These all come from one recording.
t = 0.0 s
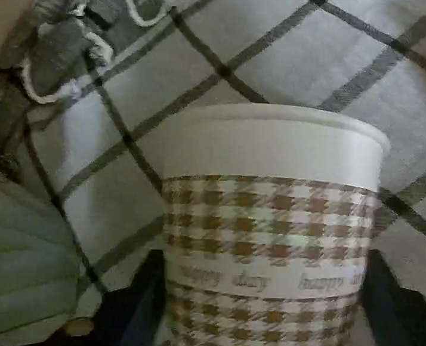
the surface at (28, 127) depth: 22 centimeters.
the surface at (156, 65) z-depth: 20 centimeters.
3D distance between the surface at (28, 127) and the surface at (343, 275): 21 centimeters.
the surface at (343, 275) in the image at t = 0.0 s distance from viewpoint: 9 centimeters.
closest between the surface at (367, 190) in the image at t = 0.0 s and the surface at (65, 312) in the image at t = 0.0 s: The surface at (367, 190) in the image at t = 0.0 s.
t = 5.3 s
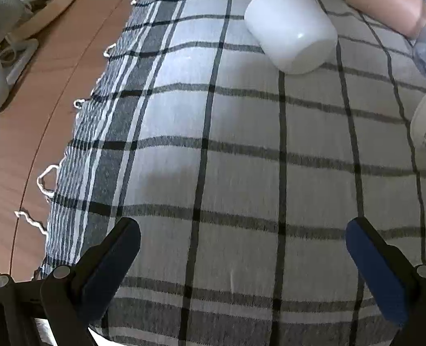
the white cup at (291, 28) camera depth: 16 centimeters.
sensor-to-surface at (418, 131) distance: 14 centimeters.
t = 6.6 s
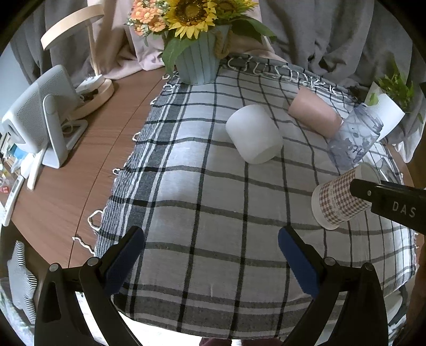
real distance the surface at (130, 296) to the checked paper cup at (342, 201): 27 centimeters.
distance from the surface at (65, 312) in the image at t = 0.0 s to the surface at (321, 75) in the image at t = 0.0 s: 17 centimeters.
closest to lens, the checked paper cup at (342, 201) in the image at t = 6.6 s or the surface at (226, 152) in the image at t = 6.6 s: The checked paper cup at (342, 201) in the image at t = 6.6 s.
